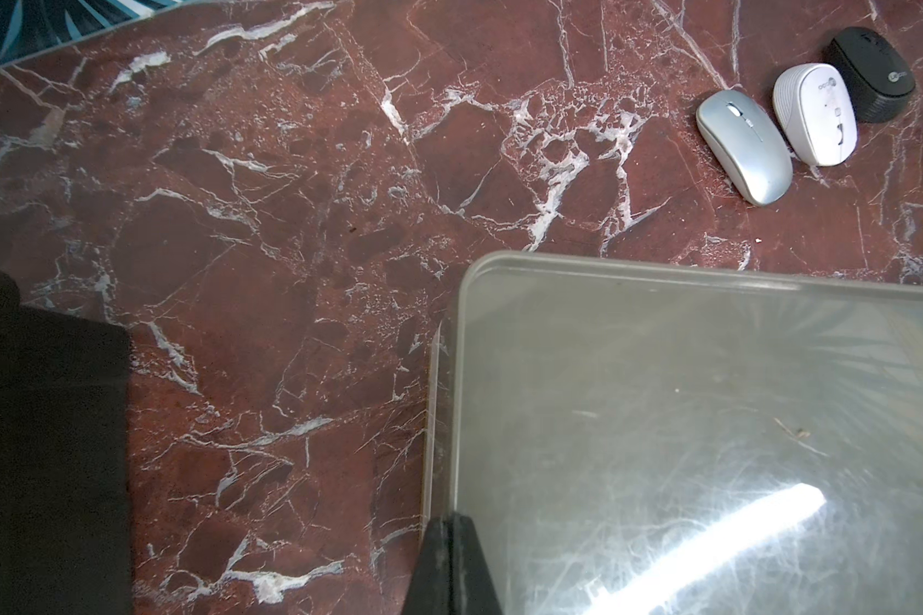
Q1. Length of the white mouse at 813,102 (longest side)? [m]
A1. 0.096 m or so.

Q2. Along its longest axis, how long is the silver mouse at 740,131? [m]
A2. Around 0.110 m long.

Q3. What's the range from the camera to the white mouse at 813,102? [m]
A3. Somewhere near 0.348 m.

